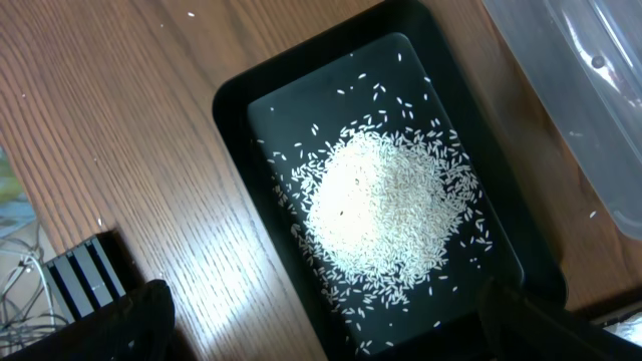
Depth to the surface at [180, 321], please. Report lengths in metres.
0.296 metres
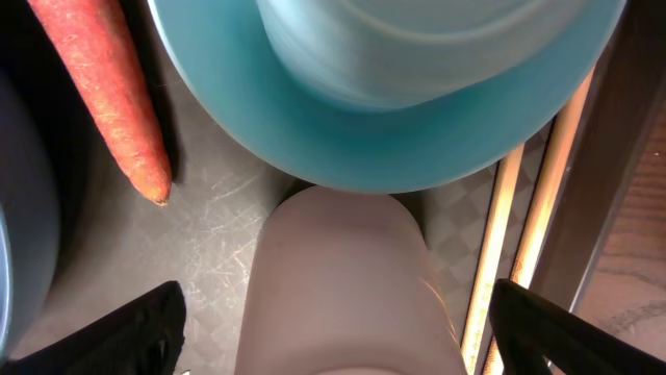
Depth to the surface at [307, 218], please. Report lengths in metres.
0.121 metres
